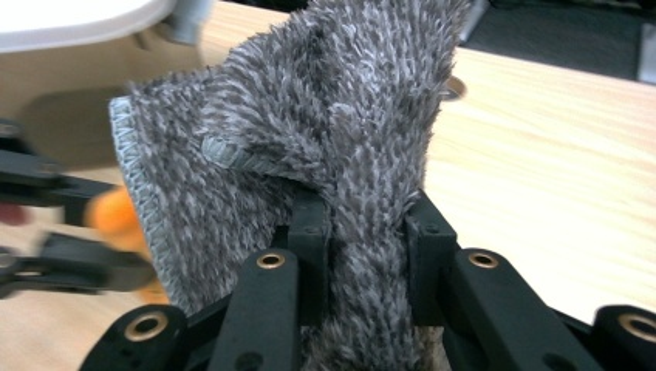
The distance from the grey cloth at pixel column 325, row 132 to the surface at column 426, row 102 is 27mm.
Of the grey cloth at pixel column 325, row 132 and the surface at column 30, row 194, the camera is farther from the surface at column 30, row 194.
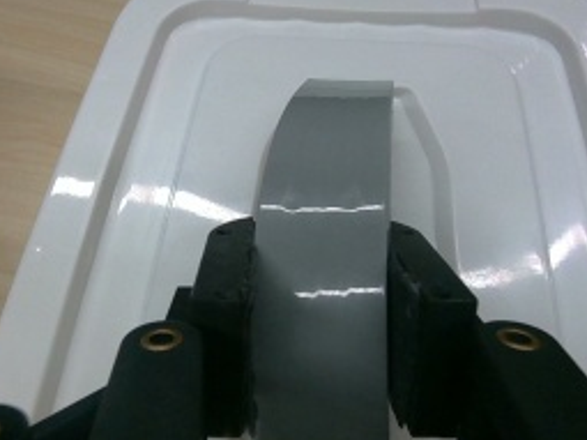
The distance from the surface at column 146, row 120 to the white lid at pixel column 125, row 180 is 25mm.
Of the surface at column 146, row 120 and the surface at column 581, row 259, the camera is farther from the surface at column 146, row 120.
